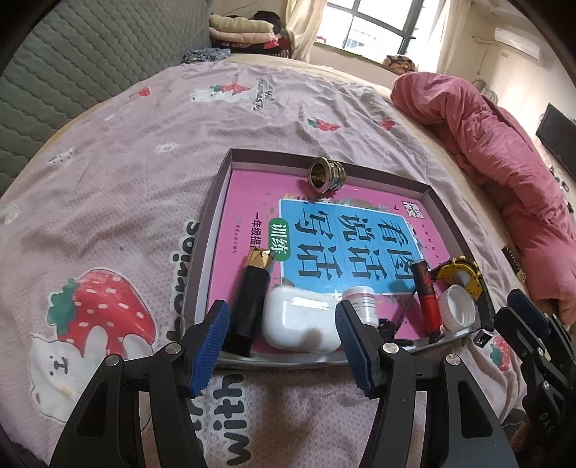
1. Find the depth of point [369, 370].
6.7 cm
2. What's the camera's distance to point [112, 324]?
11.9 cm
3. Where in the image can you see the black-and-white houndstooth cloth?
I don't see the black-and-white houndstooth cloth anywhere in the frame.
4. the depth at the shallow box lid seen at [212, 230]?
18.5 cm
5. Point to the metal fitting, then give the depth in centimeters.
[326, 174], 23.3 cm
